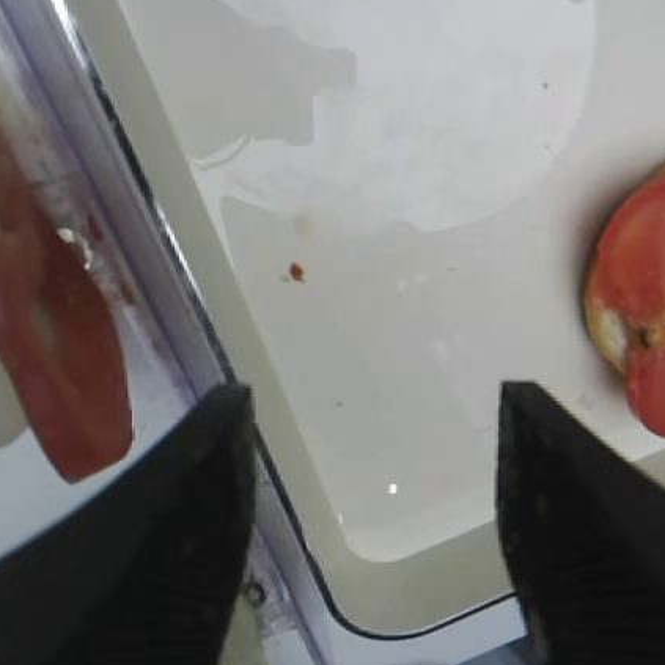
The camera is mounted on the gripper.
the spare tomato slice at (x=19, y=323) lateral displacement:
Left by 70 millimeters
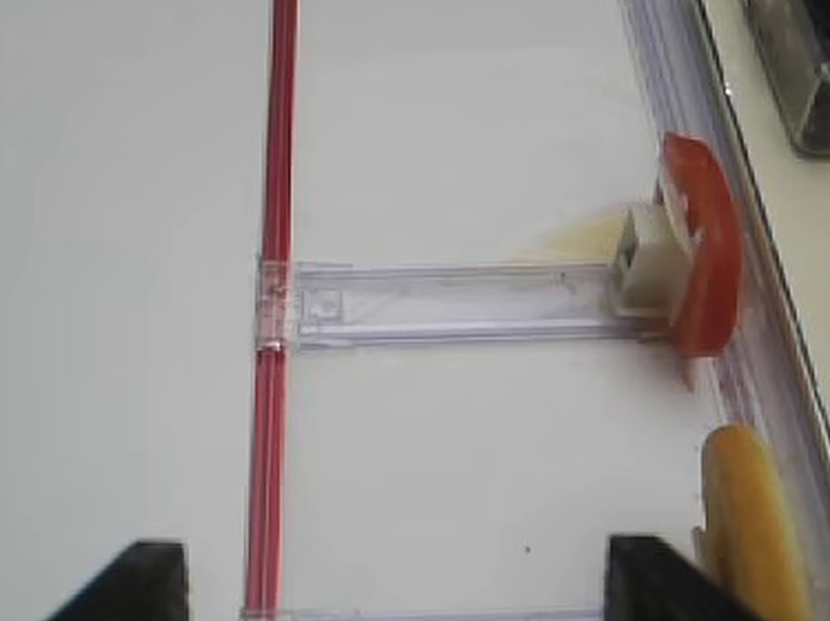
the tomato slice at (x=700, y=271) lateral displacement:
Right by 103 millimeters
